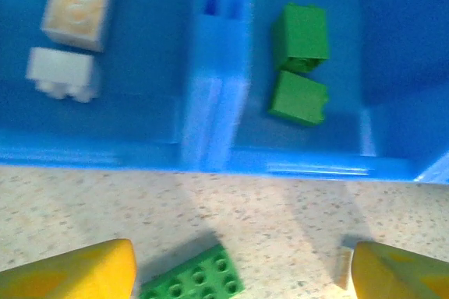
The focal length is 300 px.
Prompt: Reading the image line by line, starting at the top like a page of text, which of the white brick at column 61, row 72 or the flat green brick at column 192, row 289 comes later?
Response: the flat green brick

Prompt: If pixel rows were numbered from the bottom of the photo upward, which of the white brick at column 61, row 72 or the flat green brick at column 192, row 289 would sit on a higher-numbered row?
Response: the white brick

Prompt: Suppose the robot picks up the white brick at column 61, row 72, then the flat green brick at column 192, row 289. Which way does its hand move between the picks, left or right?
Response: right

Prompt: Should a hand pushing the white brick at column 61, row 72 toward the gripper rest on its left side, camera's view?
Response: yes

